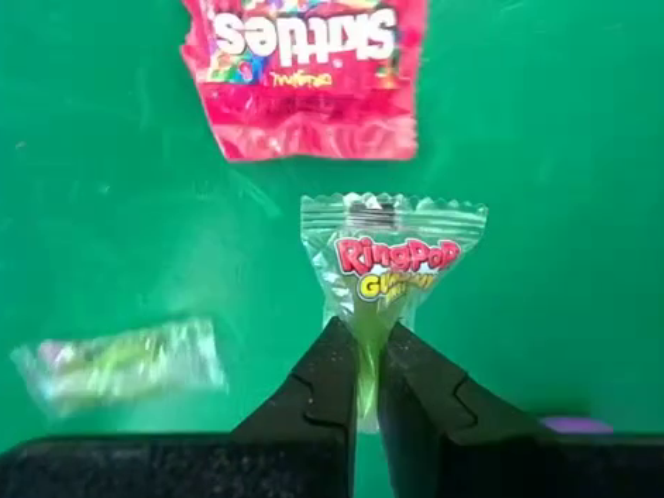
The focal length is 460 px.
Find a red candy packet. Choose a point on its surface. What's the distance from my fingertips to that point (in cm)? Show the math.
Where the fingertips would meet: at (366, 338), depth ≈ 11.0 cm
Red candy packet: at (302, 64), depth ≈ 14.2 cm
Ahead = object depth - fingertip depth = 14.2 - 11.0 = 3.2 cm
Right of the fingertips ≈ -1.7 cm
Down from the fingertips ≈ -8.0 cm
Distance = √(ahead² + right² + down²) = √(3.2² + (-1.7)² + (-8.0)²) = 8.8 cm
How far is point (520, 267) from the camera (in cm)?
20.3
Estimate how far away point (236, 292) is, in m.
0.19
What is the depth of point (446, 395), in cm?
6.8
